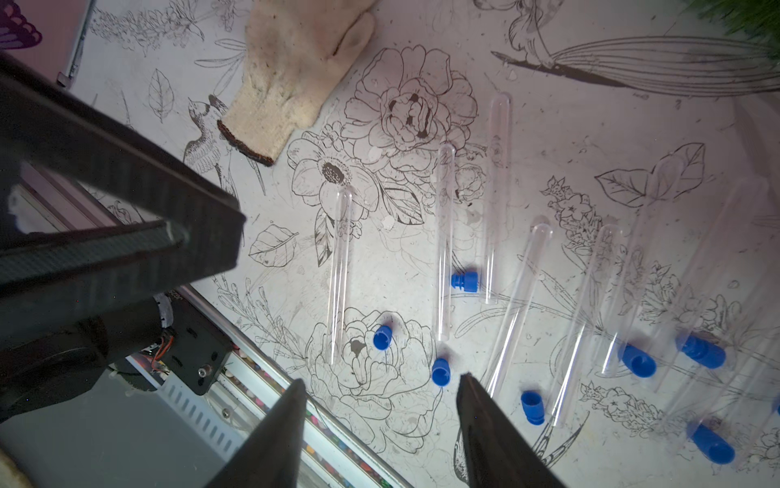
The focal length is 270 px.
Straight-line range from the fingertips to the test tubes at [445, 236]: 0.15 m.
